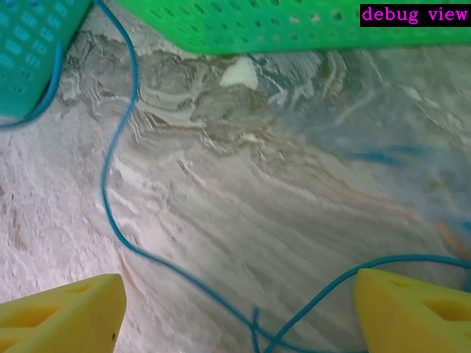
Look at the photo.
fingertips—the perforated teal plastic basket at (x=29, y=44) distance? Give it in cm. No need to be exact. Distance is 21 centimeters.
